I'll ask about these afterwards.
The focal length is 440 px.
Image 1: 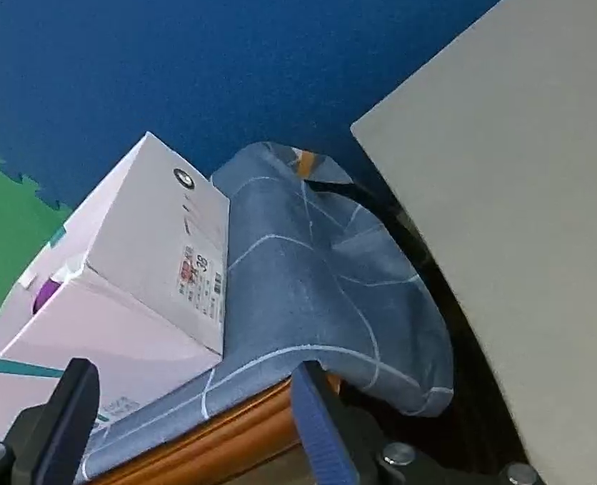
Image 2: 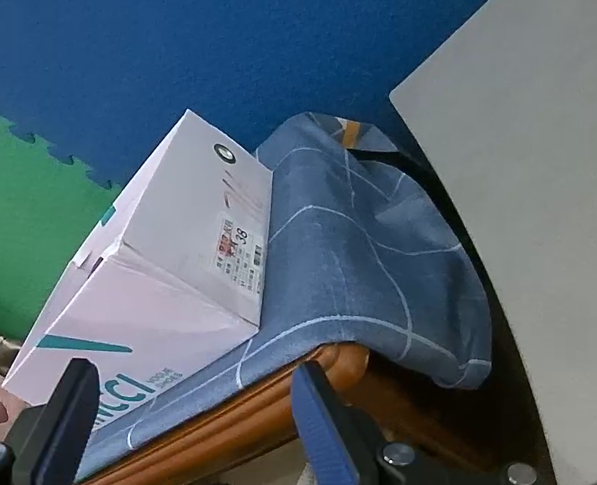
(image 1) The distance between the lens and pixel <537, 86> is 0.287m.
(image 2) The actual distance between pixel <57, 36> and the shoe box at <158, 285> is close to 0.442m.
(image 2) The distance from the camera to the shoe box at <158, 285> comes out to 0.276m.
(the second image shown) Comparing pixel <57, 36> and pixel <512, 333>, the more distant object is pixel <57, 36>.
